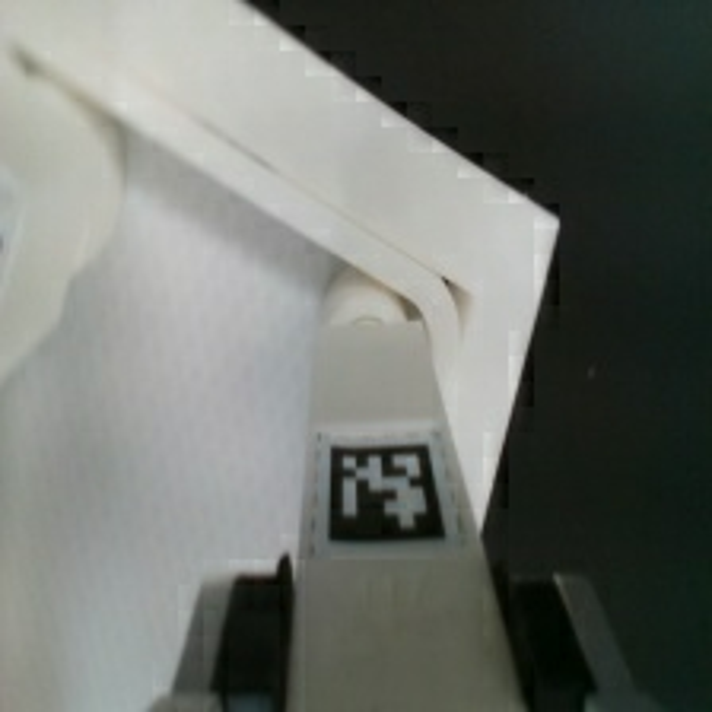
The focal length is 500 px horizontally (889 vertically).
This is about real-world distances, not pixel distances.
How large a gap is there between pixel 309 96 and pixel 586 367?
0.118 m

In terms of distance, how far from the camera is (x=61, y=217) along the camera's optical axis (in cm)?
14.5

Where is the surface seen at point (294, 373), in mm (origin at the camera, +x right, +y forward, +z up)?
(-24, 182, -5)

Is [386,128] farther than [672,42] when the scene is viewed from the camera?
No

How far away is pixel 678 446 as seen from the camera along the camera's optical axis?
19.6 cm

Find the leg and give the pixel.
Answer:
[395,478]

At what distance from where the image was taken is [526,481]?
0.642ft

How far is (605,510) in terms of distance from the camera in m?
0.199

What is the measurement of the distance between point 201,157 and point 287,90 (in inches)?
1.06

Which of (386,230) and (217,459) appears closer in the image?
(386,230)

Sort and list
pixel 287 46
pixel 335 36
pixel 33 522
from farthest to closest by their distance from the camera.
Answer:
1. pixel 33 522
2. pixel 335 36
3. pixel 287 46

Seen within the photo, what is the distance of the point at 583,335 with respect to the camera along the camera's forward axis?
188 millimetres

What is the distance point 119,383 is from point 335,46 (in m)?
0.101

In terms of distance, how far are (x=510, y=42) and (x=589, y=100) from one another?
0.101ft

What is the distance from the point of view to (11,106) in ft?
0.461

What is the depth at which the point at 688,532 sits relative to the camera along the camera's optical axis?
0.203m

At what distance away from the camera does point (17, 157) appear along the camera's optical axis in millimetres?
139

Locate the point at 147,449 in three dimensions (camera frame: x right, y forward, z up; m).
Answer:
(-0.078, 0.185, -0.021)
